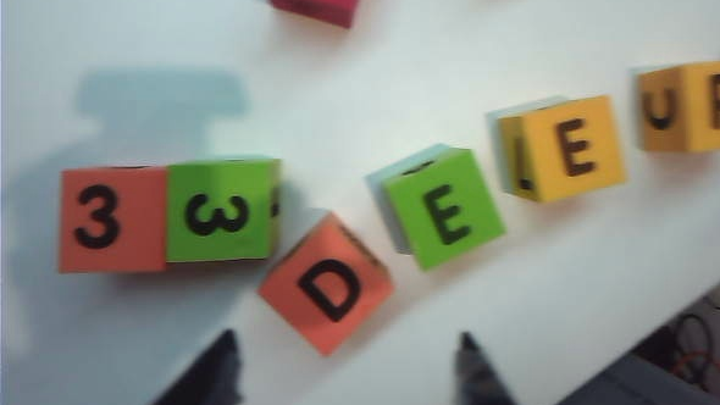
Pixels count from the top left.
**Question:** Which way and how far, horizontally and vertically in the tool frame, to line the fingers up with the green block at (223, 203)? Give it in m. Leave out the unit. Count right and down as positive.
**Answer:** (-0.082, 0.090)

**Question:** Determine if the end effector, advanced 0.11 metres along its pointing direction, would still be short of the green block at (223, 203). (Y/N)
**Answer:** Y

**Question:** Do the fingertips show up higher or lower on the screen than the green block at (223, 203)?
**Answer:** lower

